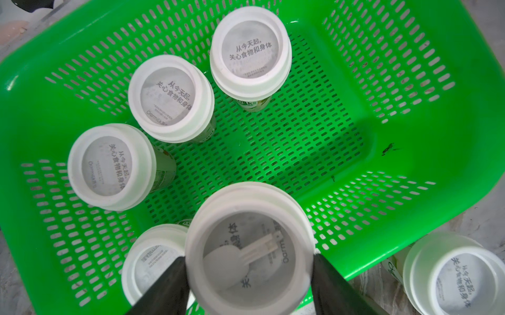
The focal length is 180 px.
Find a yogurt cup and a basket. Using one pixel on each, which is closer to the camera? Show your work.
Yogurt cup: pixel (251, 44), depth ≈ 14.5 cm
Basket: pixel (377, 134), depth ≈ 20.1 cm
Comparison: 14.5 < 20.1
Closer to the camera: yogurt cup
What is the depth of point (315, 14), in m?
0.197
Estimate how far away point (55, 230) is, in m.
0.152
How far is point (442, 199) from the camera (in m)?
0.121
